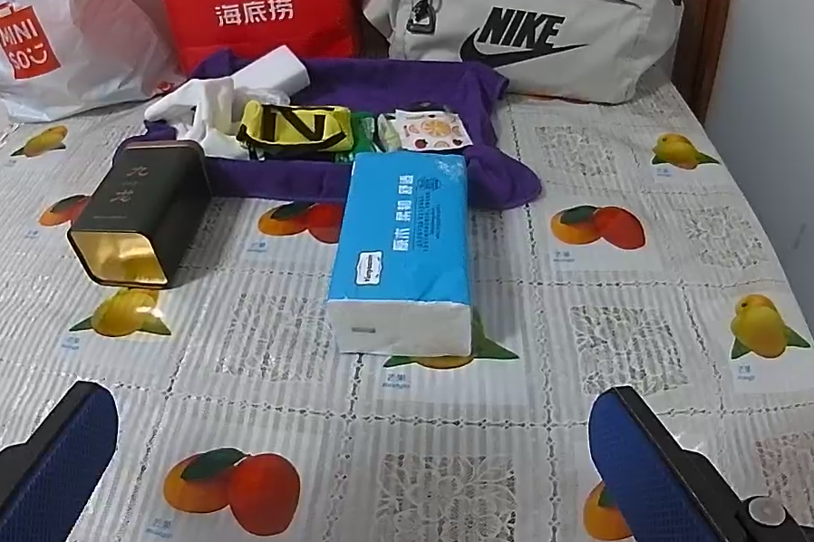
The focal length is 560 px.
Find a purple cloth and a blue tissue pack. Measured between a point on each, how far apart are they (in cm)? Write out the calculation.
Purple cloth: pixel (360, 83), depth ≈ 62.3 cm
Blue tissue pack: pixel (400, 296), depth ≈ 32.8 cm
Gap across the image ≈ 20.6 cm
Depth gap = 62.3 - 32.8 = 29.5 cm
Total distance = √(gap across the image² + depth gap²) = √(20.6² + 29.5²) = 36.0 cm
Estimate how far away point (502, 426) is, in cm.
31.5
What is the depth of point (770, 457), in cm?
26.1
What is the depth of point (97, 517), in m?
0.282
